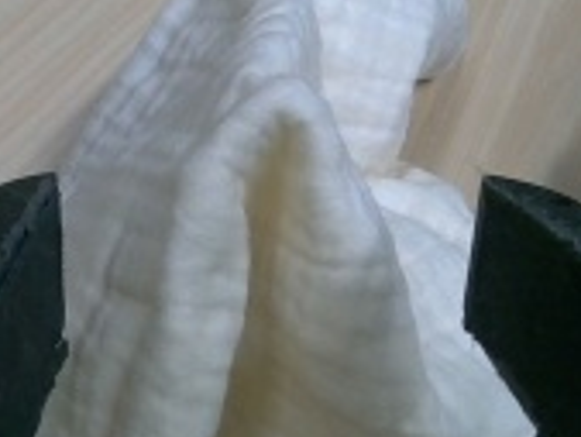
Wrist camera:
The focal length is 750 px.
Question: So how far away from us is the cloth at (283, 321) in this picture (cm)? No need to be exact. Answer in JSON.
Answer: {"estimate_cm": 14}

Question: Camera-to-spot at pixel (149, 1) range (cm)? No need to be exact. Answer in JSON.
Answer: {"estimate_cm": 25}

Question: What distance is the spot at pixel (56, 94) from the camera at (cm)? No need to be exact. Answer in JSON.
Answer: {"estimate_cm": 22}

